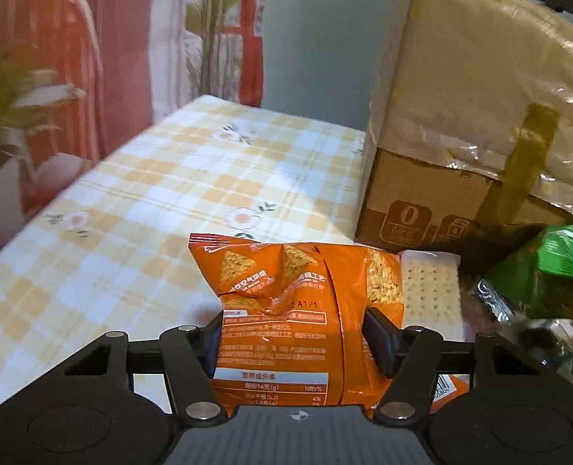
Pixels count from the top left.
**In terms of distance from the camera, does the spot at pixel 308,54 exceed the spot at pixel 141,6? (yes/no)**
Yes.

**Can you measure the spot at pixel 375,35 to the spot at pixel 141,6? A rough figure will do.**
Roughly 111 cm.

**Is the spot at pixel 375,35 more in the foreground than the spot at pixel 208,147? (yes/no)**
No.

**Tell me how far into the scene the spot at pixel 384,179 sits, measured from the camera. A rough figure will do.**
Roughly 24 cm.

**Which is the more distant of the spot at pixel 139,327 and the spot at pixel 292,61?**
The spot at pixel 292,61.

